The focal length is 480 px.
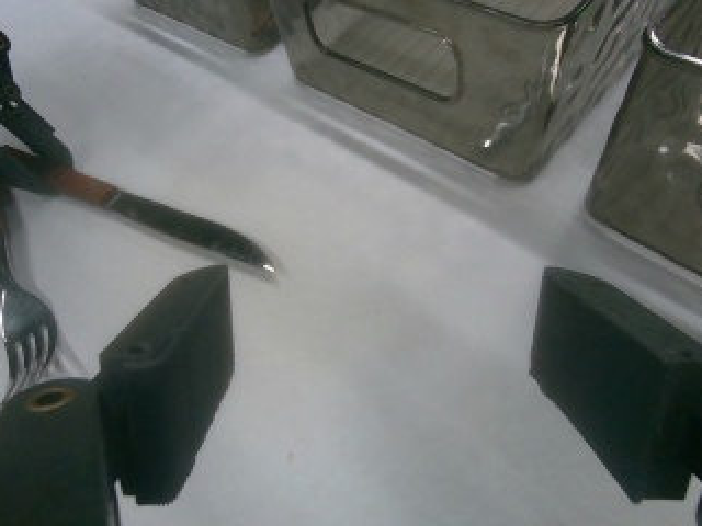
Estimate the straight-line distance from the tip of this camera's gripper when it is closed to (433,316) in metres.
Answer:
0.079

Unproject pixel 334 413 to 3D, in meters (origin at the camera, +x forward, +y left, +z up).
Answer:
(0.173, 0.006, -0.055)

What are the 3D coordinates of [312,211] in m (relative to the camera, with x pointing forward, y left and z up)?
(0.222, 0.018, 0.024)

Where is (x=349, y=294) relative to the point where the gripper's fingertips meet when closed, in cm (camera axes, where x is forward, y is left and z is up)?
(8.4, 0.7, -0.7)

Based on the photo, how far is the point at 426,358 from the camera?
0.583ft

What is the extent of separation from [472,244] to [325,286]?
64mm

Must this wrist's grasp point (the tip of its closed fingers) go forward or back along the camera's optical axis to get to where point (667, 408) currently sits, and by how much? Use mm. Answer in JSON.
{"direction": "back", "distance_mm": 45}

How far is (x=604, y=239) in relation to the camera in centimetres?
18.9

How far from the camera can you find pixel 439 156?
0.741ft

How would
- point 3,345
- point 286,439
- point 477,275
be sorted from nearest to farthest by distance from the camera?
point 286,439
point 477,275
point 3,345

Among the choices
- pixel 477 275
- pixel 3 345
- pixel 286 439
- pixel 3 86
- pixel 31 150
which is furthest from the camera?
pixel 31 150

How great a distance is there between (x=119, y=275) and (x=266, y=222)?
7.4cm

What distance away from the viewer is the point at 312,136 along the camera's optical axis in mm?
248

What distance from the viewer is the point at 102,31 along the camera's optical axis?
341 millimetres

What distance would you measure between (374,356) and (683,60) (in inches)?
5.16

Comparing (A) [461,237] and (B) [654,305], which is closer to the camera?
(B) [654,305]

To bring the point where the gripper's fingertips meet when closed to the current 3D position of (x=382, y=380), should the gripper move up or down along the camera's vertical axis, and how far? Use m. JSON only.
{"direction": "down", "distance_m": 0.037}

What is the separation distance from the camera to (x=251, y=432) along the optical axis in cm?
17.4

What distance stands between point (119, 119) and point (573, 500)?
11.69 inches

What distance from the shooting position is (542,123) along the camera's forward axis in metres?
0.184

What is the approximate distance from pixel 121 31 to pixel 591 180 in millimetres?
326

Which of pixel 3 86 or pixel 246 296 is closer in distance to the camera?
pixel 246 296

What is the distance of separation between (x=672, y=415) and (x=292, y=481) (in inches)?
5.02

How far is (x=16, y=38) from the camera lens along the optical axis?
358mm

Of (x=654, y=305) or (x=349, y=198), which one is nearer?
(x=654, y=305)

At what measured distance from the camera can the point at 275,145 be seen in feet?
0.819

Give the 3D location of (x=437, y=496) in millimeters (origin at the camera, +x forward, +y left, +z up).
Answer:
(154, -28, -75)
